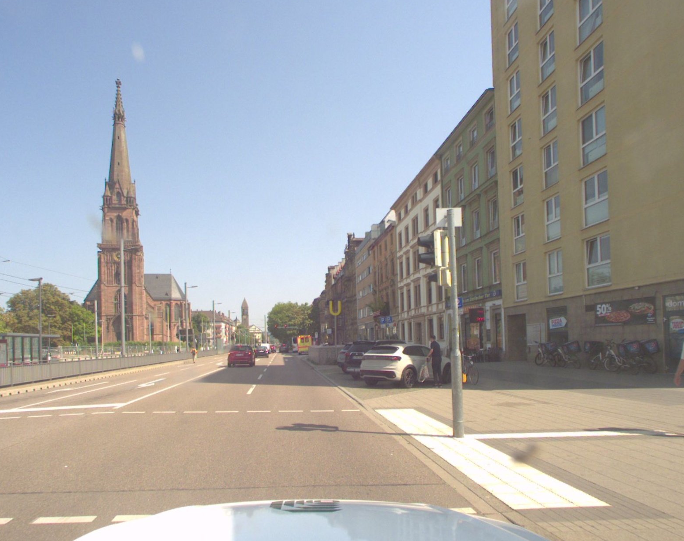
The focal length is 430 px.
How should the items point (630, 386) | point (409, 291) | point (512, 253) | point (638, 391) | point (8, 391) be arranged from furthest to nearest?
point (409, 291) > point (512, 253) > point (8, 391) > point (630, 386) > point (638, 391)

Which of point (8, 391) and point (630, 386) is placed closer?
point (630, 386)

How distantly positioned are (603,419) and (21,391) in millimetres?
18436

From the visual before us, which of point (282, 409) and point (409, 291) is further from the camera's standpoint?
point (409, 291)

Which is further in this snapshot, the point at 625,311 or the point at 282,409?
the point at 625,311

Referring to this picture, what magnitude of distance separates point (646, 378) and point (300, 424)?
13.1 meters

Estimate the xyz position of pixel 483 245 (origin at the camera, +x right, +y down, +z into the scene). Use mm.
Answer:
(9375, -1454, 30619)

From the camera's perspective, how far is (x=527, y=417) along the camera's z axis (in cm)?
847

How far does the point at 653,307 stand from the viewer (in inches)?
672

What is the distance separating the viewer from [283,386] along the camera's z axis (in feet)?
48.3

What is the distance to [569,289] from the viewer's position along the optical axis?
2153 cm

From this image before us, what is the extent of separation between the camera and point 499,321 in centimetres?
2885

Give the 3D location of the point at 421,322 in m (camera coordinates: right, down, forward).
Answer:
(7.48, 5.14, 41.93)

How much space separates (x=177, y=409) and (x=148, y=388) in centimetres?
582

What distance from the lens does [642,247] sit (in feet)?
58.0

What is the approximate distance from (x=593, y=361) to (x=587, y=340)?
4.76 ft

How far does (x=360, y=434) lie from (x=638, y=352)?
45.1 ft

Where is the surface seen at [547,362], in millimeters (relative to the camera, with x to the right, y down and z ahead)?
(10578, 4840, 22923)

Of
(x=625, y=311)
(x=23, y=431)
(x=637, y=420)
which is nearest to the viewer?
(x=23, y=431)

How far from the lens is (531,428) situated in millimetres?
7289

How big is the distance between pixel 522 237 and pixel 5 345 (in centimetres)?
3687

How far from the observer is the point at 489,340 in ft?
96.0

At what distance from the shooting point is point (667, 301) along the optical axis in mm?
16571
